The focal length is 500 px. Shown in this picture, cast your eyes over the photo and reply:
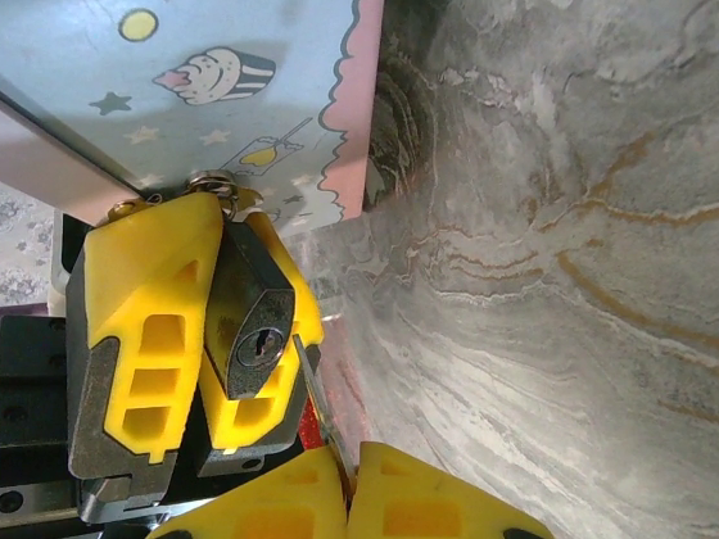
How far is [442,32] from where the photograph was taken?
114 millimetres

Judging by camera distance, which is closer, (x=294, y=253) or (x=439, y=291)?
(x=439, y=291)

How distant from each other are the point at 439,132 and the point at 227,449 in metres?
0.10

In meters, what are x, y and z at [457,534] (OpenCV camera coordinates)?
(0.013, 0.035, 0.064)

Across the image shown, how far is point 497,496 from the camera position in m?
0.15

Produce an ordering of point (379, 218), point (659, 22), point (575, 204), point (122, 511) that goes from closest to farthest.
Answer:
1. point (659, 22)
2. point (575, 204)
3. point (122, 511)
4. point (379, 218)

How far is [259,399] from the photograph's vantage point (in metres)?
0.14

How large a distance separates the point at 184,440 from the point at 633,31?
5.42 inches

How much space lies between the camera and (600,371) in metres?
0.09

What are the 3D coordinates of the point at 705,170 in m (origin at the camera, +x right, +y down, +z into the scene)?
(0.042, -0.012, 0.062)

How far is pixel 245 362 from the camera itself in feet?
0.37

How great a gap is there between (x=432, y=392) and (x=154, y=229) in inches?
4.61

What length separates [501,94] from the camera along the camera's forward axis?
0.323 feet

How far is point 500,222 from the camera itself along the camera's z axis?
0.363 feet

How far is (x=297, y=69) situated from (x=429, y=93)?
0.05 metres

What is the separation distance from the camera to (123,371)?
0.11 metres

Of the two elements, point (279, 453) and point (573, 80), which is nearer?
point (573, 80)

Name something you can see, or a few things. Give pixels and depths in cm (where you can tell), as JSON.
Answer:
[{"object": "key", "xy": [316, 394]}, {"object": "padlock", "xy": [257, 324], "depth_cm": 10.8}]
